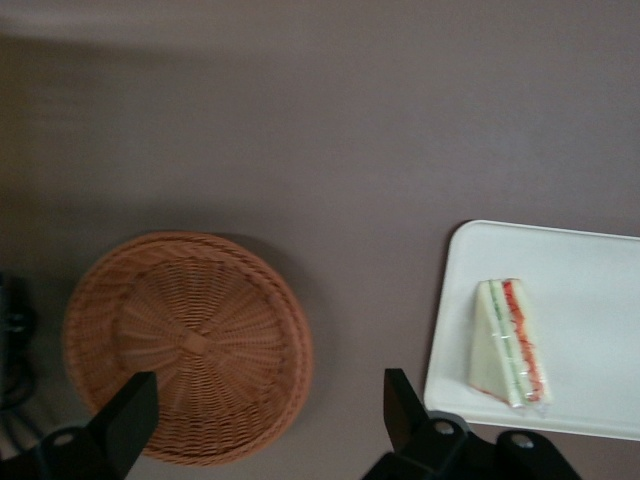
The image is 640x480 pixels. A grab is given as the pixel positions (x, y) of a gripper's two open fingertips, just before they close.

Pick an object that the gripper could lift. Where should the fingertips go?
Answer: [[479, 360], [556, 355]]

